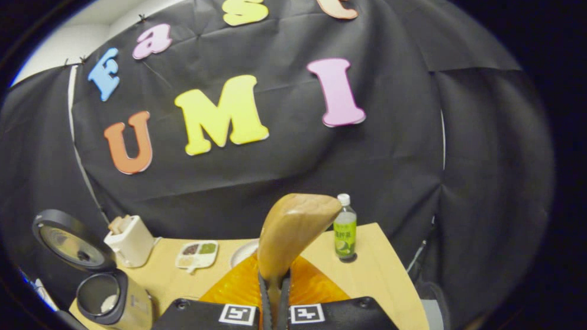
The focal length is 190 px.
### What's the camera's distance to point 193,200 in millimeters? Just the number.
743

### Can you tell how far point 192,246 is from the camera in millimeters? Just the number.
598

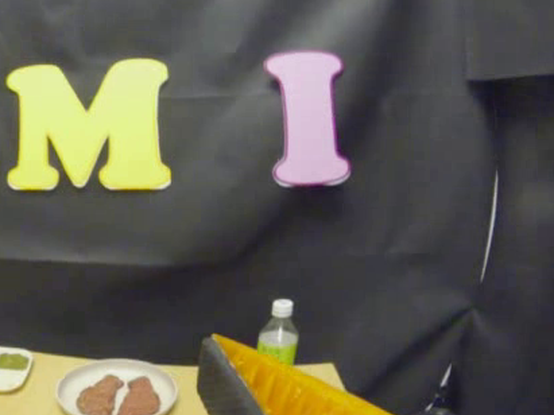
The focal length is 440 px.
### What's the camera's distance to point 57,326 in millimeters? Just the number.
859

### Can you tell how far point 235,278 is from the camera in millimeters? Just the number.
926

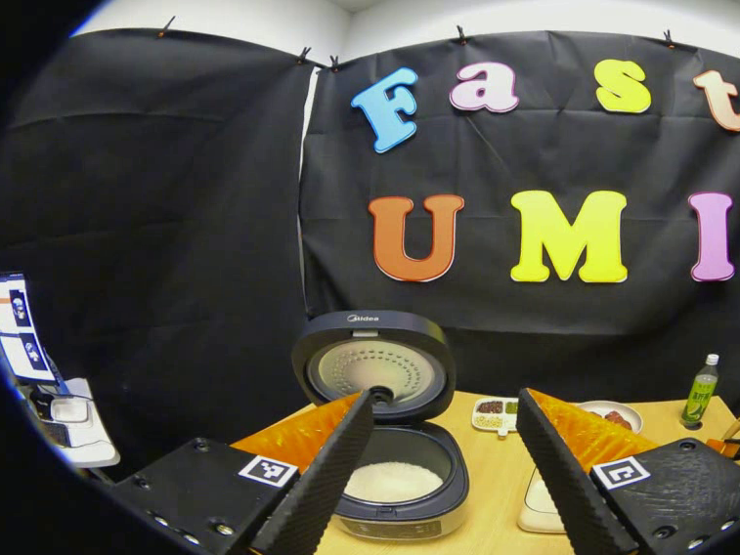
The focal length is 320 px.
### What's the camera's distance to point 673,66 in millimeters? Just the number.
372

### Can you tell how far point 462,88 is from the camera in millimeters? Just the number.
775

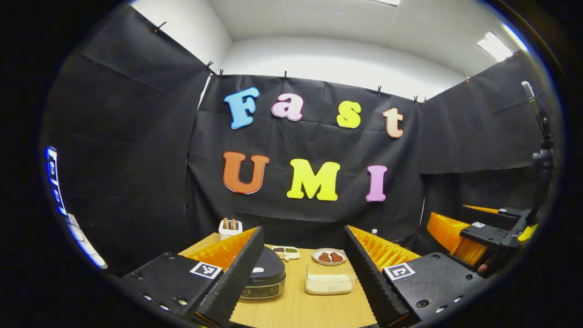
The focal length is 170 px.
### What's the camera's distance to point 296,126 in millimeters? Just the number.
1107

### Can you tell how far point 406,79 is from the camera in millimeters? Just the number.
1454

